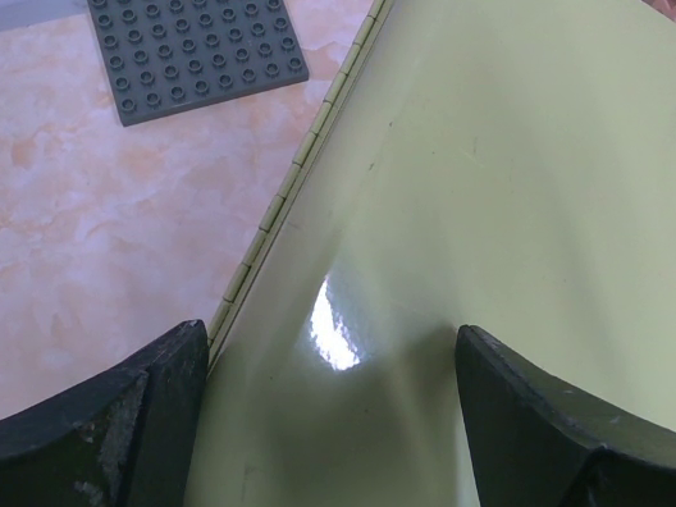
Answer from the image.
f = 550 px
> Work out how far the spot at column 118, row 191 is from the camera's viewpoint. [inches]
13.8 inches
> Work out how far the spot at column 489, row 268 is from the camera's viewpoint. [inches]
6.1 inches
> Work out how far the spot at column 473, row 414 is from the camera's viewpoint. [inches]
5.1 inches
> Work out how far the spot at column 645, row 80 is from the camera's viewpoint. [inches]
7.2 inches
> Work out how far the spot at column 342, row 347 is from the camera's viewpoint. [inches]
5.5 inches
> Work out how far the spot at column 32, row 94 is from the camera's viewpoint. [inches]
14.2 inches
